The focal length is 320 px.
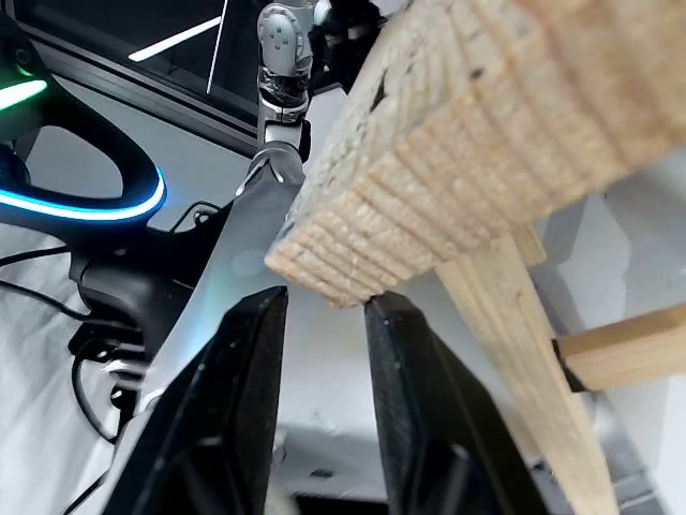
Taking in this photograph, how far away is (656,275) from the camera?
25.4cm

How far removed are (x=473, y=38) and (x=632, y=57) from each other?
0.093 feet

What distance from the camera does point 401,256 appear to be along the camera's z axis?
77mm

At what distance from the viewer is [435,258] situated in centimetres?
7.4

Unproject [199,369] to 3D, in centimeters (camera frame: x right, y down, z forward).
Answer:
(-2.7, 1.8, 6.3)

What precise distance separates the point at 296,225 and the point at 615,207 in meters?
0.35

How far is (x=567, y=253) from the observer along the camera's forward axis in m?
0.33

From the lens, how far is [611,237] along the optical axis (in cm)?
29.8

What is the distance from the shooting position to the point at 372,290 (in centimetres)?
8.9

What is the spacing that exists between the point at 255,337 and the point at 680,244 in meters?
0.33

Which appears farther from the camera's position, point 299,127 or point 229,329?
point 299,127

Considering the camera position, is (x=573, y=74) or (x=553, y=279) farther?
(x=553, y=279)

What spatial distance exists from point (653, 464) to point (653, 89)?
281 mm

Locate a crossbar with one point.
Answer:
[622, 348]

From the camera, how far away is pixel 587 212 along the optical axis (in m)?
0.33

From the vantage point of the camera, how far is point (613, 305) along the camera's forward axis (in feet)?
0.91

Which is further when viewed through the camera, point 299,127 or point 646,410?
point 299,127

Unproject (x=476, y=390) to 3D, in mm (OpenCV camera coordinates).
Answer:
(26, 21, 61)
